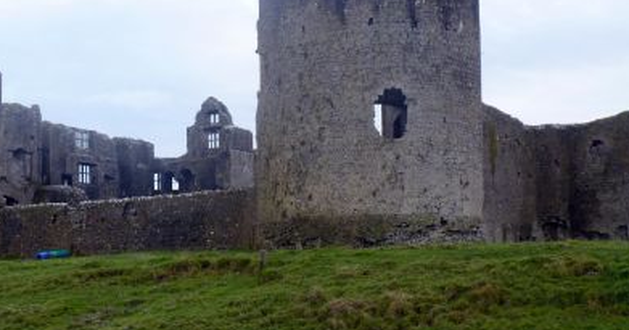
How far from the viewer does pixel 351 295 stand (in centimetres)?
2515

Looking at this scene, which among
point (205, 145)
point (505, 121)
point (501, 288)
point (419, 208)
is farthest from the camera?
point (205, 145)

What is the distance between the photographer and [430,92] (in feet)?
112

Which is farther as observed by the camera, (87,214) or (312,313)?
(87,214)

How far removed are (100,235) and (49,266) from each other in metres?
6.43

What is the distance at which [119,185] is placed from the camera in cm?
6230

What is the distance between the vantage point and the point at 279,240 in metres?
34.8

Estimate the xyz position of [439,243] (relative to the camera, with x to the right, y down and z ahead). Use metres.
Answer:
(3.73, 2.35, 33.12)

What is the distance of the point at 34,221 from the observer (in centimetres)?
4595

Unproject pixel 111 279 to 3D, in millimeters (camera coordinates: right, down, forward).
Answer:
(-5839, 3289, 31495)

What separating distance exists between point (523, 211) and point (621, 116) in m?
5.34

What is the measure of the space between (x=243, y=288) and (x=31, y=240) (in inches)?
811

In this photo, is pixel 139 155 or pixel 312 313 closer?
pixel 312 313

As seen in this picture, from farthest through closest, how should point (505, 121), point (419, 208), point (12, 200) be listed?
point (12, 200)
point (505, 121)
point (419, 208)

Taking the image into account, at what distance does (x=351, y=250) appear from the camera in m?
30.7

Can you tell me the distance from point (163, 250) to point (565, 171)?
626 inches

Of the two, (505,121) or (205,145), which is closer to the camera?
(505,121)

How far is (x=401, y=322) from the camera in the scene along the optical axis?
2325 cm

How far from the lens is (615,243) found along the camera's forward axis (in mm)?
27171

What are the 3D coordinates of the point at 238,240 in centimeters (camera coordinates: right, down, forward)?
(-261, 261, 3809)

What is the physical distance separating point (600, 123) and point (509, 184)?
535cm

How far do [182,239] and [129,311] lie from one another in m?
11.5

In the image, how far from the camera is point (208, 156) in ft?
198
